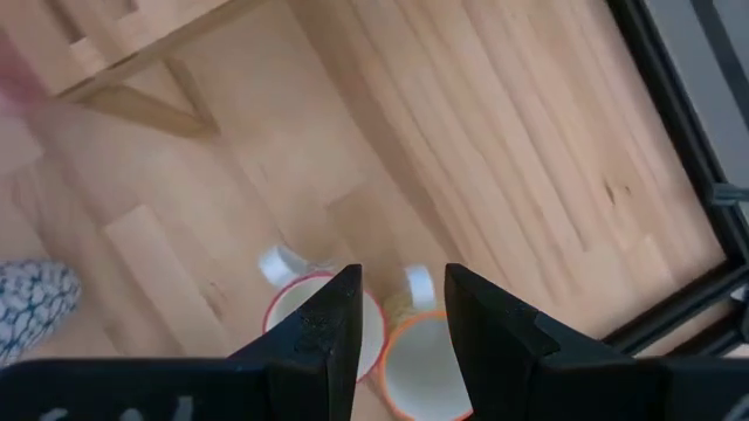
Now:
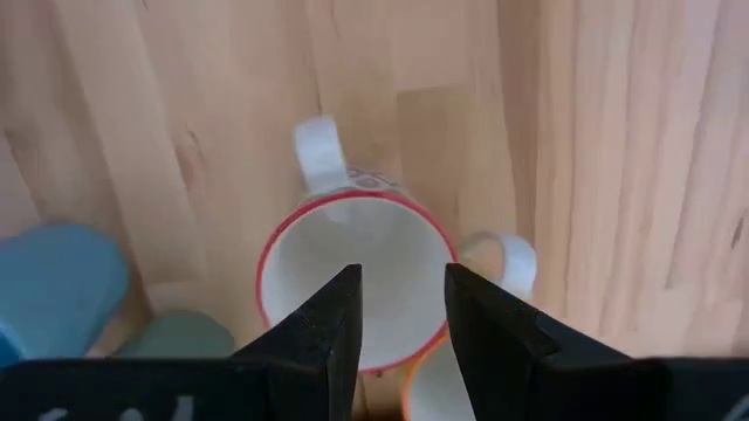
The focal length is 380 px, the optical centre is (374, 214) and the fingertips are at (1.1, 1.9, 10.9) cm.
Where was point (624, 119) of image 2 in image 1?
[478, 153]
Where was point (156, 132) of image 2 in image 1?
[191, 293]
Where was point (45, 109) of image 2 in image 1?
[122, 305]
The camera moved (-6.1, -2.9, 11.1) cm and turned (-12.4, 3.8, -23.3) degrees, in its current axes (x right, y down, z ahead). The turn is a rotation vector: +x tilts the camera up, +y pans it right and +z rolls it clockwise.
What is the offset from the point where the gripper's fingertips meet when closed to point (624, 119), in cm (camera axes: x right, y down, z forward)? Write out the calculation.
Same point in image 1: (478, 153)
Lens distortion: small
With the camera's turn undone = (478, 153) rotated by (12.4, -3.8, 23.3) degrees = (489, 112)
Disparity in x = 489 − 624 = -135 px
Pixels from centre = 489 − 374 = 115 px
Depth = (focal length × move right − pixels from centre × move ahead) ÷ disparity = (380 × (-6.1) − 115 × 11.1) ÷ (-135) = (-2318 − 1276.5) ÷ (-135) = -3594.5 ÷ (-135) = 26.6 cm
Right of the camera ≈ 17.7 cm
Down from the camera ≈ -6.7 cm
Offset = (right, down, depth) − fingertips = (17.7, -6.7, 26.6) − (1.1, 1.9, 10.9) = (16.6, -8.6, 15.7) cm
Would the fingertips close on that exact spot? no
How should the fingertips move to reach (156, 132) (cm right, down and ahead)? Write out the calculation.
Same point in image 1: (191, 293)
Lens distortion: small
With the camera's turn undone = (191, 293) rotated by (12.4, -3.8, 23.3) degrees = (159, 127)
Disparity in y = 127 − 132 = -5 px, too small to triangulate
Depth ≈ 22.9 cm
Right of the camera ≈ -13.3 cm
Down from the camera ≈ -5.0 cm
Offset = (right, down, depth) − fingertips = (-13.3, -5.0, 22.9) − (1.1, 1.9, 10.9) = (-14.4, -6.9, 12.0) cm
Would the fingertips close on that exact spot? no
